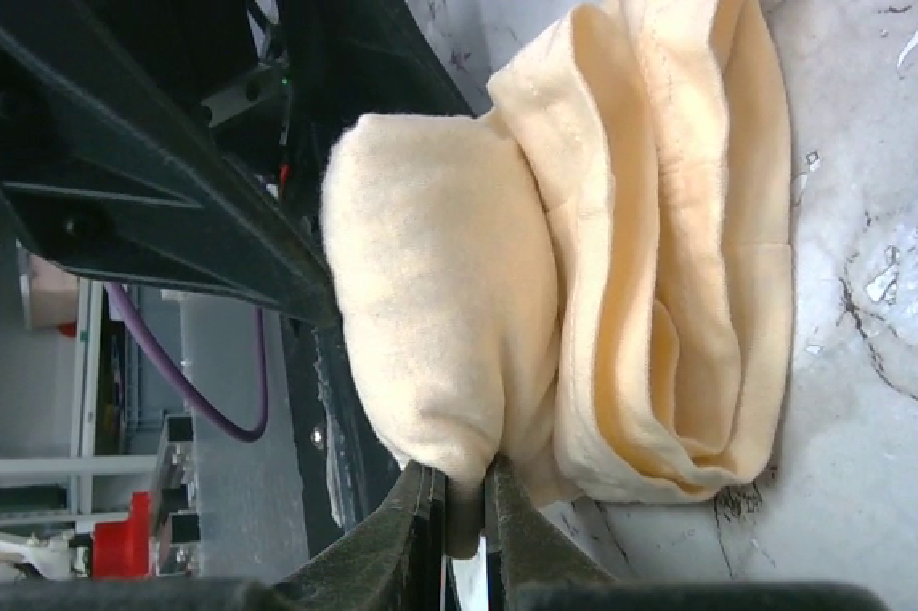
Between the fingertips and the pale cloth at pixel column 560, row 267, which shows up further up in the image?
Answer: the pale cloth at pixel column 560, row 267
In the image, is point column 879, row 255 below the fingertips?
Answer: no
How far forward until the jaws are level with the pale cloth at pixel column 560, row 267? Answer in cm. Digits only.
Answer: 2.5
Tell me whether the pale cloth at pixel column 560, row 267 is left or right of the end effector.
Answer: right
